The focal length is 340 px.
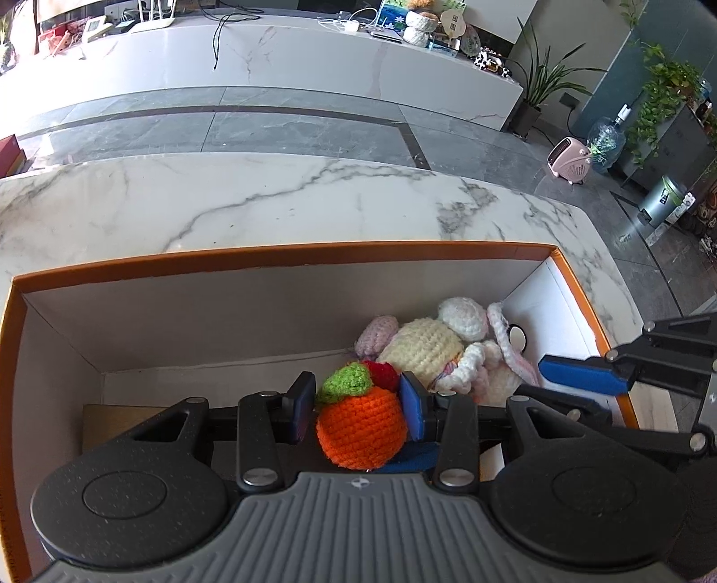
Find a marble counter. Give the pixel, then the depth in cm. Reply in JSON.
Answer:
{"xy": [268, 202], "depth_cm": 29.9}

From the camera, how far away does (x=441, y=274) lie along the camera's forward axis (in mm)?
175

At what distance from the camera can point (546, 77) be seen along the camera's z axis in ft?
4.253

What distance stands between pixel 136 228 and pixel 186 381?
15.5 cm

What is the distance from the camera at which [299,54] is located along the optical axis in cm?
111.2

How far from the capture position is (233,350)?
0.638ft

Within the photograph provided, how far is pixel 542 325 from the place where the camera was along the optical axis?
7.84 inches

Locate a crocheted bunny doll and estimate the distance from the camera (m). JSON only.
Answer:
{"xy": [426, 345], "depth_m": 0.173}

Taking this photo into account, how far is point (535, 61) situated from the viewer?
4.242 ft

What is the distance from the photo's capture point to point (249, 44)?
101.9 cm

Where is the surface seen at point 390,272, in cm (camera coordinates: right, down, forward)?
(1.5, -1.3, 16.0)

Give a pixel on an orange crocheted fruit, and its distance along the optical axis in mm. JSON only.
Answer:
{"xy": [358, 435], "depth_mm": 125}

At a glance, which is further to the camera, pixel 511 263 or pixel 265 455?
pixel 511 263

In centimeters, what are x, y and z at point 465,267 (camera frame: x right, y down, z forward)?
(5.7, -1.7, 17.4)

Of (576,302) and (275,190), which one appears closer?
(576,302)

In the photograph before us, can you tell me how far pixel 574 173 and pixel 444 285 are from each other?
5.966ft

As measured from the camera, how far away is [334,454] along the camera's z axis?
0.128 meters

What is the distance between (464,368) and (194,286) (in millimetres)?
135

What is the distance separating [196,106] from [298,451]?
1359mm

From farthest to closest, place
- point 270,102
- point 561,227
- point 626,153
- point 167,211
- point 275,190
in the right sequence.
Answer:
1. point 626,153
2. point 270,102
3. point 561,227
4. point 275,190
5. point 167,211
